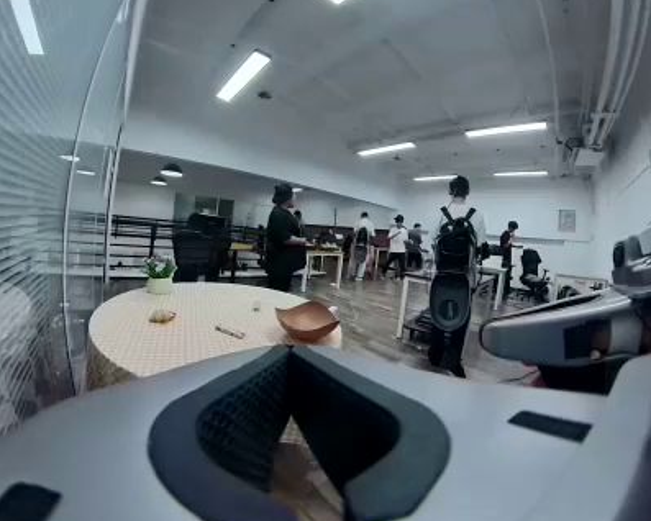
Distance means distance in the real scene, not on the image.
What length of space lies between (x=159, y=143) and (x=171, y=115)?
53.0cm

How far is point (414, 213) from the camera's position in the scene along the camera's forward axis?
6127mm

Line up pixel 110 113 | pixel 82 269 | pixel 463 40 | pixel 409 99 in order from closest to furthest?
pixel 82 269 → pixel 110 113 → pixel 463 40 → pixel 409 99

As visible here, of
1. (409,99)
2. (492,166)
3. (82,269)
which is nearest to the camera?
(82,269)

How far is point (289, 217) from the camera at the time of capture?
8.155 feet

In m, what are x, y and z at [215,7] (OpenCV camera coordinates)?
(-1.149, -2.870, 1.764)

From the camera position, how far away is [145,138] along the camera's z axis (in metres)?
2.937

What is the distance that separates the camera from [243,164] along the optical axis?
13.855 ft

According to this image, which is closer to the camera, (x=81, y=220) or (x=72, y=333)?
(x=72, y=333)

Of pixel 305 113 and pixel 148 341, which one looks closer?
pixel 148 341

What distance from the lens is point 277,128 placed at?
14.929 ft

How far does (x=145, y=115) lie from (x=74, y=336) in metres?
3.757

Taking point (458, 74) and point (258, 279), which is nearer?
point (458, 74)

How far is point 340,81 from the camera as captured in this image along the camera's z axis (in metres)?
3.466

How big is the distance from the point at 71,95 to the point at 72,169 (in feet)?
0.980

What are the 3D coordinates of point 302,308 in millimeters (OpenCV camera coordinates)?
(-89, 195, 990)

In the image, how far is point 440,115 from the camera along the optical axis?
4.172m

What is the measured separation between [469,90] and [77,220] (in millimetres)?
5072

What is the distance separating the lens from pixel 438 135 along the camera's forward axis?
4638mm

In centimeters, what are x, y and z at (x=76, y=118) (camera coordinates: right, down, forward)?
(-85.4, -47.4, 50.9)

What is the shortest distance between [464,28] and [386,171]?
4822 millimetres

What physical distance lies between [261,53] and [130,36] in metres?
1.282

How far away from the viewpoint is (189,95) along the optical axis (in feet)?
10.524
